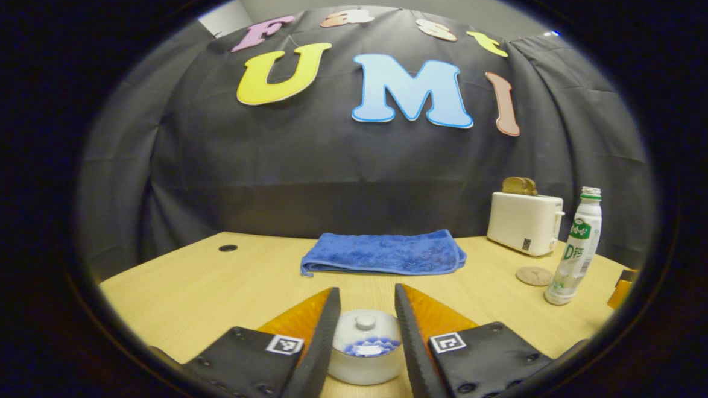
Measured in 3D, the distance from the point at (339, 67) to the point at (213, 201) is 0.69 meters.
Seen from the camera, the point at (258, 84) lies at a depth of 0.50 meters.
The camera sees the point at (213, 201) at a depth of 0.57 meters.
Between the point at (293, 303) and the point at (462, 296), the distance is 0.27 meters.
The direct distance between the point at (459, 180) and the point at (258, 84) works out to 0.77 meters.
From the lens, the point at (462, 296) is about 0.24 meters away.
